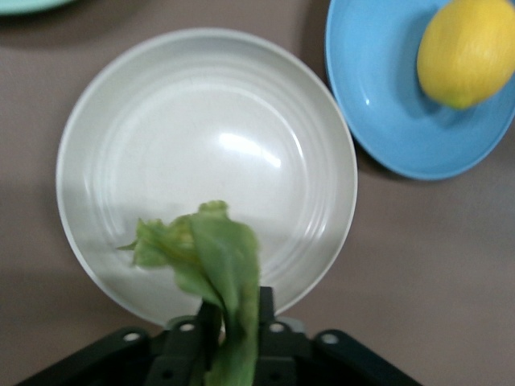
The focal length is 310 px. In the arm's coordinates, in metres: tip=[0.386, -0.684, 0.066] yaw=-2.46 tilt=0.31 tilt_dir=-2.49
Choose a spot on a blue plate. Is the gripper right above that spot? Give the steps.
Blue plate: pixel (424, 140)
Spot straight below the gripper: (217, 271)
Error right in the picture: about 0.180 m
Error up in the picture: about 0.098 m
Picture right, in the arm's axes = (cos(yaw), sin(yaw)) = (cos(-2.46), sin(-2.46)) = (-0.777, -0.630)
Picture up, in the arm's axes = (-sin(yaw), cos(yaw)) = (0.630, -0.777)
Move = error right * picture right + error up * picture up = 0.180 * (-0.777, -0.630) + 0.098 * (0.630, -0.777) = (-0.078, -0.190) m
New position = tip + move = (0.386, -0.684) + (-0.078, -0.190) = (0.308, -0.874) m
Length of the move = sqrt((-0.078)^2 + (-0.190)^2) = 0.205 m
Lined up (within 0.02 m)? 0.205 >= 0.02, so no
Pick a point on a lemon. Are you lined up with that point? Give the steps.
Lemon: pixel (465, 59)
Spot straight below the gripper: (217, 271)
Error right in the picture: about 0.171 m
Error up in the picture: about 0.150 m
Picture right, in the arm's axes = (cos(yaw), sin(yaw)) = (cos(-2.46), sin(-2.46)) = (-0.777, -0.630)
Picture up, in the arm's axes = (-sin(yaw), cos(yaw)) = (0.630, -0.777)
Move = error right * picture right + error up * picture up = 0.171 * (-0.777, -0.630) + 0.150 * (0.630, -0.777) = (-0.038, -0.224) m
New position = tip + move = (0.386, -0.684) + (-0.038, -0.224) = (0.348, -0.908) m
Length of the move = sqrt((-0.038)^2 + (-0.224)^2) = 0.227 m
Lined up (within 0.02 m)? 0.227 >= 0.02, so no
